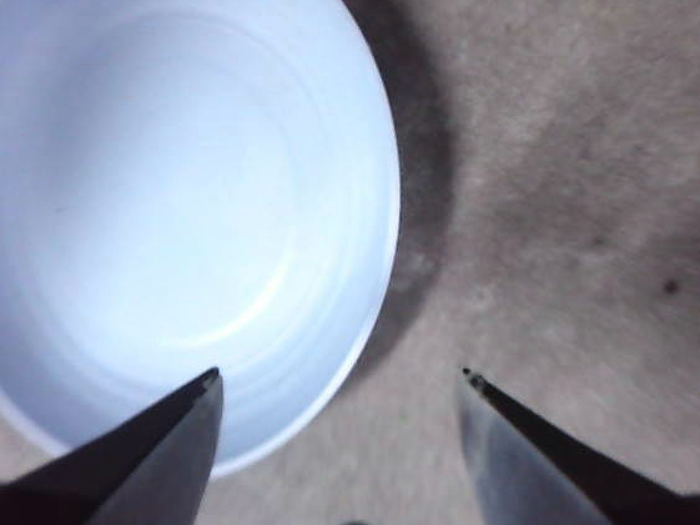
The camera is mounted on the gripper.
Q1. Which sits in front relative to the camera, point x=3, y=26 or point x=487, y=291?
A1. point x=487, y=291

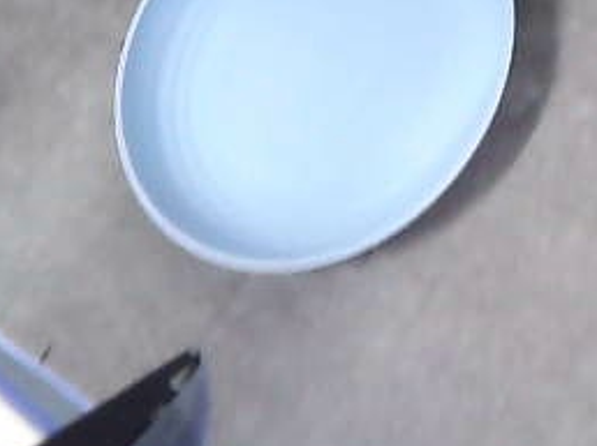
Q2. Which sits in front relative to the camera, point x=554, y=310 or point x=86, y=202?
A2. point x=554, y=310

